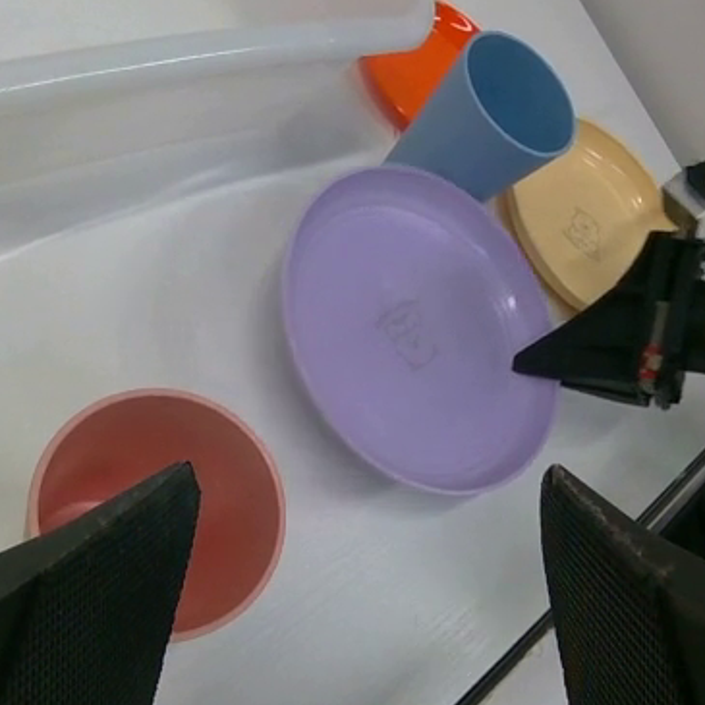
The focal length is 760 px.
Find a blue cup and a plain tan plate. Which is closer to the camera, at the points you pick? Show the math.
Blue cup: at (474, 149), depth ≈ 44.3 cm
Plain tan plate: at (584, 213), depth ≈ 65.4 cm
Compare the depths: 44.3 < 65.4
Answer: blue cup
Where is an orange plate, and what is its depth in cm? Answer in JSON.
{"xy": [404, 78], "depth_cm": 57.7}
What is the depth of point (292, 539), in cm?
41.3
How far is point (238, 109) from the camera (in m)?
0.43
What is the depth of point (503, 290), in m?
0.50
